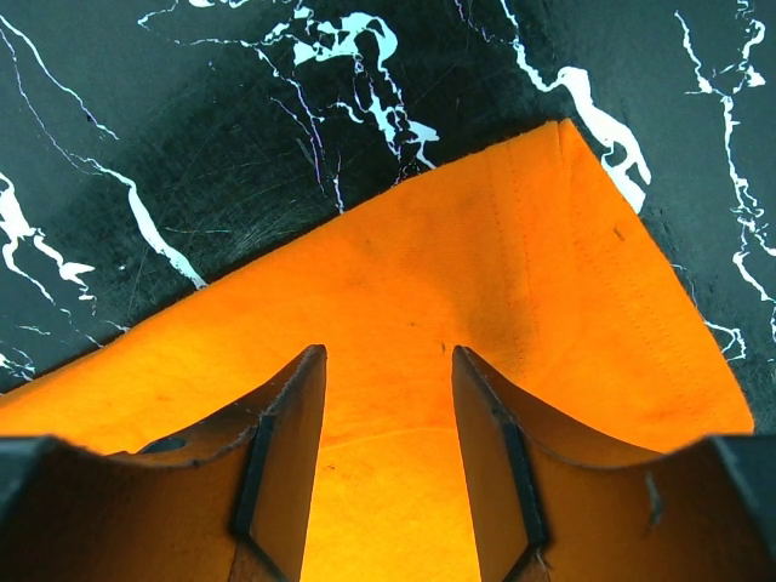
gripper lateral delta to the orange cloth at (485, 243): 0.031m right.
